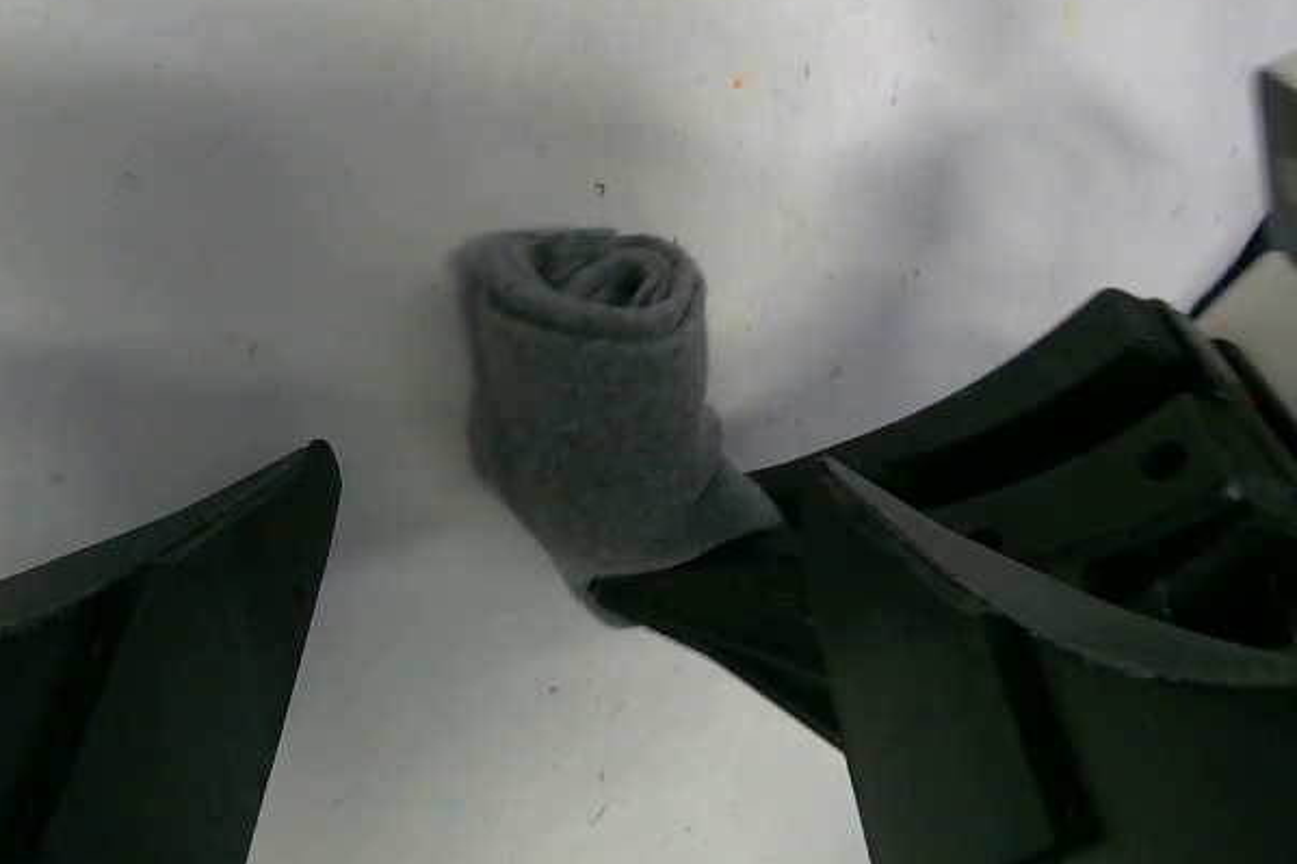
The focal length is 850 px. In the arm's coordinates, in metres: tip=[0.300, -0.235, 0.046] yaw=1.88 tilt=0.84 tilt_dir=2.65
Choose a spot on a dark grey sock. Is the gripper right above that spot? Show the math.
Dark grey sock: at (592, 425)
Going straight down, the gripper lands at: (522, 445)
Gap right in the picture ≈ 0.008 m
Gap up in the picture ≈ 0.005 m
Picture right, in the arm's axes = (cos(yaw), sin(yaw)) = (cos(1.88), sin(1.88)) = (-0.304, 0.953)
Picture up, in the arm's axes = (-sin(yaw), cos(yaw)) = (-0.953, -0.304)
Move = gap right × picture right + gap up × picture up = 0.008 × (-0.304, 0.953) + 0.005 × (-0.953, -0.304) = (-0.007, 0.006) m
Target = tip + move = (0.300, -0.235) + (-0.007, 0.006) = (0.293, -0.229) m
Distance to move = √((-0.007)² + 0.006²) = 0.009 m
Lined up (within 0.02 m)? 0.009 < 0.02, so yes
